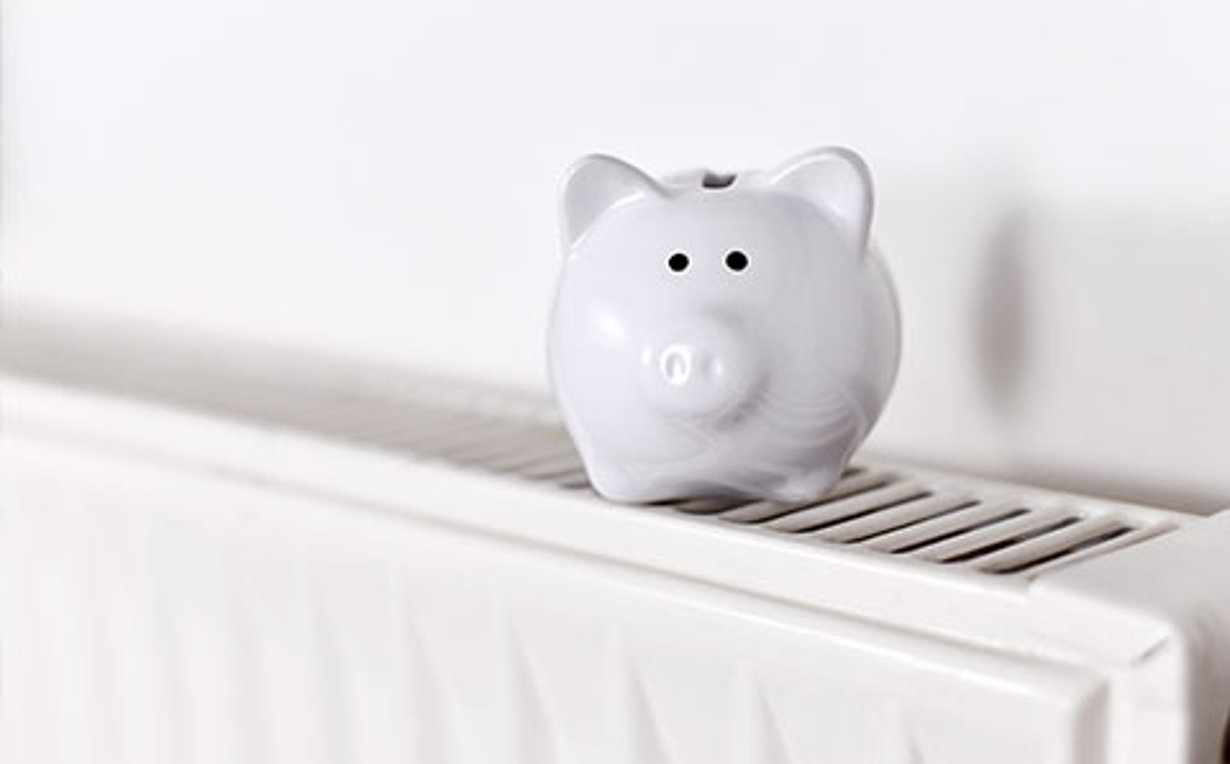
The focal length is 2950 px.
For my lab report, what is the width of the piggy bank at pixel <721, 326>? Give it in centimetres. Format: JSON

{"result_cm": 9.3}

Please tell me the depth of the piggy bank at pixel <721, 326> as seen from the camera. Give it in centimetres. Format: JSON

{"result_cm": 69.6}

